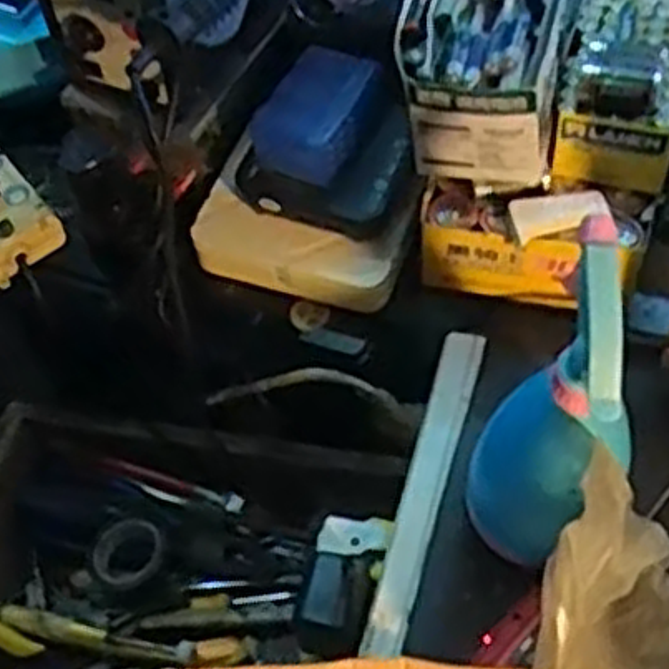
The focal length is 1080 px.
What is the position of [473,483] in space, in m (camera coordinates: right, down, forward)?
(0.078, 0.083, 0.606)

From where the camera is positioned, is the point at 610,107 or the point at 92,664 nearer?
the point at 610,107

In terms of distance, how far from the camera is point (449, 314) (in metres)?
0.747

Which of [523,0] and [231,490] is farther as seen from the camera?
[231,490]

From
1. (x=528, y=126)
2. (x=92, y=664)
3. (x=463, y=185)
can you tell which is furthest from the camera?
(x=92, y=664)

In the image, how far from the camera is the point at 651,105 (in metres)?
0.647

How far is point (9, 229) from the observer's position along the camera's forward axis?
2.514 feet

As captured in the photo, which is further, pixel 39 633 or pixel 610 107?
pixel 39 633

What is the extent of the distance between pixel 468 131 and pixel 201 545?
366mm

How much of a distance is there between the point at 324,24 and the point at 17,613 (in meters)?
0.470

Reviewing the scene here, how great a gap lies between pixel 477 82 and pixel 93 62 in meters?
0.270

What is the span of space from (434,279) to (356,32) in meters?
0.173

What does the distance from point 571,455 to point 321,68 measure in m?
0.330

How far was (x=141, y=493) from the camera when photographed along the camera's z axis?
2.726 feet

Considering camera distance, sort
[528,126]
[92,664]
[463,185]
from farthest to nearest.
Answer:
[92,664] → [463,185] → [528,126]

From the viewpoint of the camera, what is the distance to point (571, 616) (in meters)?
0.471

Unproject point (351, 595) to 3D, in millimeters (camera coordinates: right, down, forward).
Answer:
(9, 144, 605)

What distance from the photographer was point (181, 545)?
79.8 centimetres

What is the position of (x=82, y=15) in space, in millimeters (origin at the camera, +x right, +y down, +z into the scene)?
(-164, -207, 691)

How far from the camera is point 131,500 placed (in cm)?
83.1

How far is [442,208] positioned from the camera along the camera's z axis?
2.293 feet

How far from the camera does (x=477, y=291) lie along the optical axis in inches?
28.30

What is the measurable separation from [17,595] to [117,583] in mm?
102
